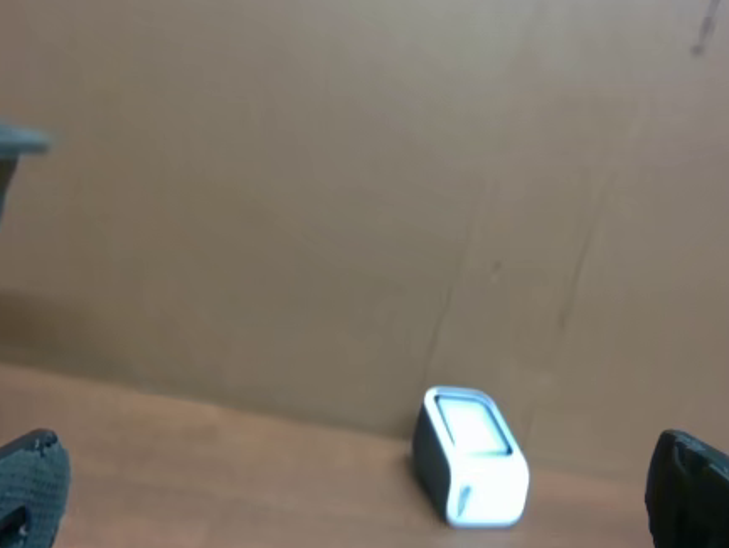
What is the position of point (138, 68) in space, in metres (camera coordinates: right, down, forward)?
(-0.240, -0.218, 0.571)

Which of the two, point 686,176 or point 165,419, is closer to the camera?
point 165,419

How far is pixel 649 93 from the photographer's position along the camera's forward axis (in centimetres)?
60.3

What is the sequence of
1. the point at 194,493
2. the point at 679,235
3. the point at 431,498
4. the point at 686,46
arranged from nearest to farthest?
the point at 194,493, the point at 431,498, the point at 686,46, the point at 679,235

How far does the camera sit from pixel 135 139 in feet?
1.922

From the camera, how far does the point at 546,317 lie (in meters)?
0.654

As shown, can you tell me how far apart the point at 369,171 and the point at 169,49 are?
248 millimetres

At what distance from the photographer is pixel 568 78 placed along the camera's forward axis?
595mm

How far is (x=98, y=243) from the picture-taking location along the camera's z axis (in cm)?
60.9

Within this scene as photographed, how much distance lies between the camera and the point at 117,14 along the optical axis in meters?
0.558

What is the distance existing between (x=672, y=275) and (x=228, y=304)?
52.4cm

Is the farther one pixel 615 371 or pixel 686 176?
pixel 615 371

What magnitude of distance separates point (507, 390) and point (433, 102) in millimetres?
351

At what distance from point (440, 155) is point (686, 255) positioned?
0.316 metres

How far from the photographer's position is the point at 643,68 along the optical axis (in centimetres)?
59.7

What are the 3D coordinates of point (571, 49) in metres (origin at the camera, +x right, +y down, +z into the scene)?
(0.223, -0.241, 0.588)

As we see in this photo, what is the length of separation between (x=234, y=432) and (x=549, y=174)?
17.74 inches

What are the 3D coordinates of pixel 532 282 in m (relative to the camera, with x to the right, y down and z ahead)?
(0.196, 0.010, 0.643)

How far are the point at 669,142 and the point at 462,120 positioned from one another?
23.7 cm

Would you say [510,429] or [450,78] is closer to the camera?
[450,78]

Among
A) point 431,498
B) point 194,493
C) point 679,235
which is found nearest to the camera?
point 194,493

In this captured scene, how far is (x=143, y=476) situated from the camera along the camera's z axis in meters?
0.484

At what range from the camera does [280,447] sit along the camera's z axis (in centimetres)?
58.5
